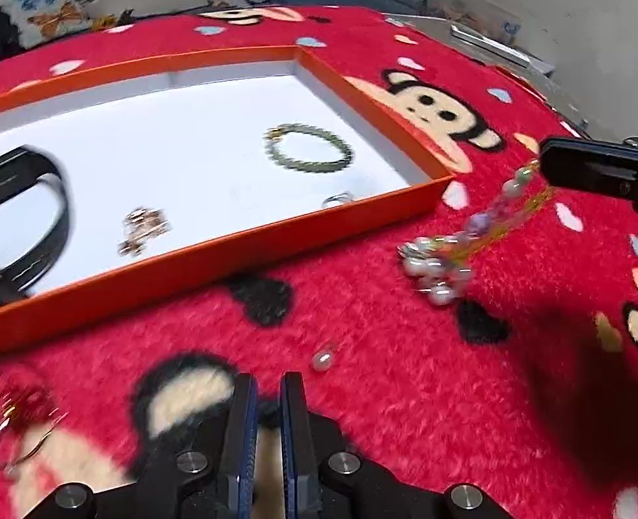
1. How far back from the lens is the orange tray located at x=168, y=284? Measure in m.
0.159 m.
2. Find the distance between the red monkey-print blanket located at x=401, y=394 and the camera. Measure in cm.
That's 16.1 cm.
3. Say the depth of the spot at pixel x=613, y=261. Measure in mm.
Around 269 mm.
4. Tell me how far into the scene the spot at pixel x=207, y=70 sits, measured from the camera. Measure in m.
Somewhere near 0.285 m.
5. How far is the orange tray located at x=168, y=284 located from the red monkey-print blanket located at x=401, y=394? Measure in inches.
4.3 in or so.
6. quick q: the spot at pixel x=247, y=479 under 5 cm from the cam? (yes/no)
No.
